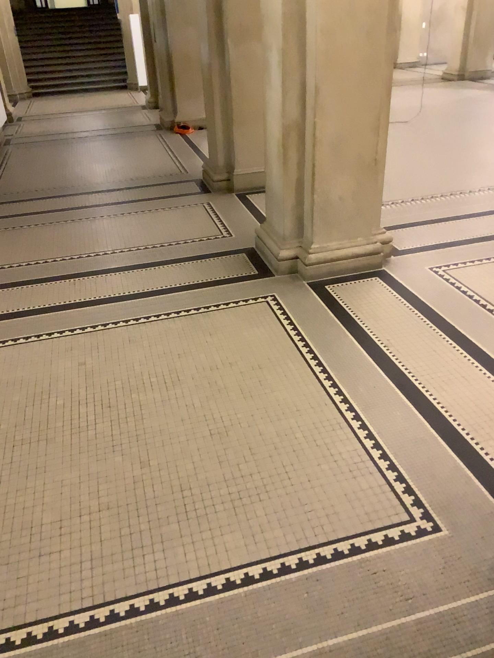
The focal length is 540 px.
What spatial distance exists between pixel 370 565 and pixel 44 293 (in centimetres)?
358

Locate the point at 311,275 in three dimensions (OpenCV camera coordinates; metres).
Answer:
(0.56, -0.40, 4.69)

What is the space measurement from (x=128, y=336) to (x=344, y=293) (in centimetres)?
176

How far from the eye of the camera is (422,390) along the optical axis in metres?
3.28

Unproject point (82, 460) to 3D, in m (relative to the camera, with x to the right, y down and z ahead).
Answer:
(-0.88, 0.74, 2.92)

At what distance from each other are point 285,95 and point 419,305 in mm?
1921

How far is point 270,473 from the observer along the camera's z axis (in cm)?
278

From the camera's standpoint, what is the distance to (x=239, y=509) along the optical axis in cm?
259

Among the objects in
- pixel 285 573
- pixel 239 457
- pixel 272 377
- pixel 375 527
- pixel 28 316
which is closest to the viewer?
pixel 285 573

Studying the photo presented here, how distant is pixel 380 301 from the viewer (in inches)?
169

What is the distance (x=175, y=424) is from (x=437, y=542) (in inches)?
59.5

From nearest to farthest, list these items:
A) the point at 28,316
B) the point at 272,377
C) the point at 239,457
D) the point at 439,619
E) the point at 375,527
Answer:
1. the point at 439,619
2. the point at 375,527
3. the point at 239,457
4. the point at 272,377
5. the point at 28,316

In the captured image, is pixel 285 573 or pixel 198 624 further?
pixel 285 573

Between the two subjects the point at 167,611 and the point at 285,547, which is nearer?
the point at 167,611

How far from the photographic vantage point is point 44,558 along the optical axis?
7.85 feet

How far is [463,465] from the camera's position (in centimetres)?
274

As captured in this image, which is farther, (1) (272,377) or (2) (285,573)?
(1) (272,377)

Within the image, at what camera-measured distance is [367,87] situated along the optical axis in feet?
13.4

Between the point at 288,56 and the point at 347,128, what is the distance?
689mm

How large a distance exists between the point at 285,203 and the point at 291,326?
119cm

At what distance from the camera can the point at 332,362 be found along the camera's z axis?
361 centimetres

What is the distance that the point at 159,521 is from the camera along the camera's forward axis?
2541 millimetres

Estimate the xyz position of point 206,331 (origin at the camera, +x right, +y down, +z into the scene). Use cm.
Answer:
(-30, 7, 405)
